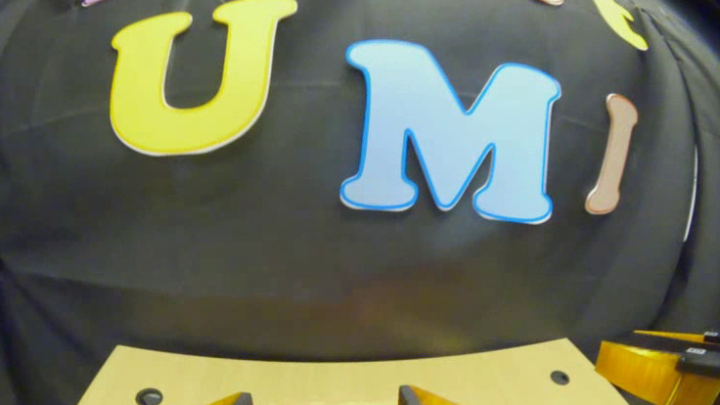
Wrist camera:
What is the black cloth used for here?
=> As a backdrop
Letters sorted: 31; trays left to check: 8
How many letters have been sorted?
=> 31 letters
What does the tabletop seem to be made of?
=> Light wood or wood laminate
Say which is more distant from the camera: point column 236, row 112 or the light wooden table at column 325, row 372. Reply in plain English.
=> The light wooden table at column 325, row 372, by depth.
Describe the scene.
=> Large colorful cutout letters, including a yellow U, a blue M and a brown I, hang on a dark fabric backdrop. In front of it is a light wood-toned surface with dark round holes or fittings near its corners. Orange and black parts show at the bottom and lower right edges.
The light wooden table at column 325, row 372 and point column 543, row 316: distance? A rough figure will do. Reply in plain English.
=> Somewhere around 0.54 m.
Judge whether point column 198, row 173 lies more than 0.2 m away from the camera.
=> Yes.
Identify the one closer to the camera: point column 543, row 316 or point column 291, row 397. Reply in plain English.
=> That would be point column 291, row 397.
